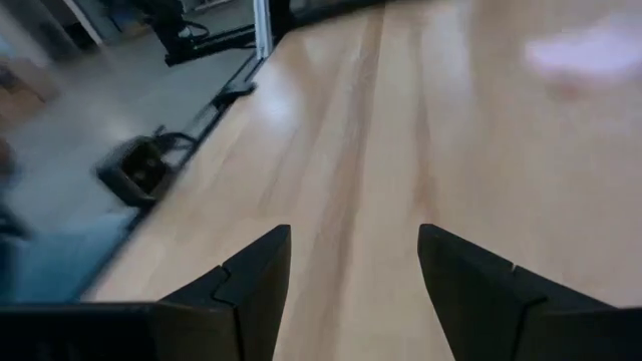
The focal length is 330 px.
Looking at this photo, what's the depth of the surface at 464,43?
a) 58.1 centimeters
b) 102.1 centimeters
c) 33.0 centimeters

c) 33.0 centimeters

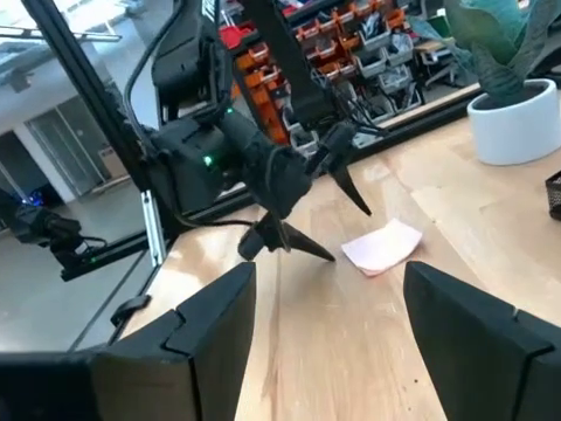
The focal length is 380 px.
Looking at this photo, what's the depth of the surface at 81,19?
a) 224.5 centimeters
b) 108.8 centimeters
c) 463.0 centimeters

c) 463.0 centimeters

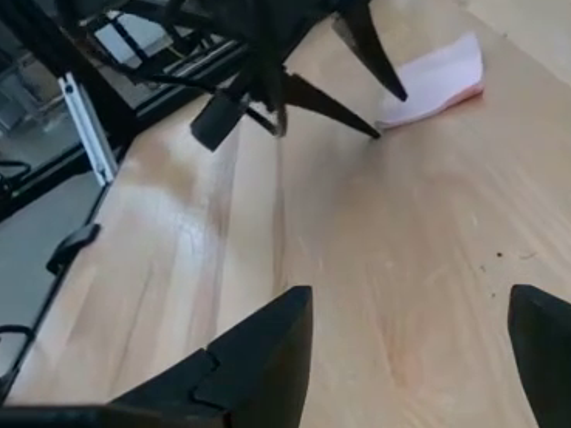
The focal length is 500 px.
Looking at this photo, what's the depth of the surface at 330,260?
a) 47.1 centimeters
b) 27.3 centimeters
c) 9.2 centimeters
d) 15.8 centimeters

b) 27.3 centimeters

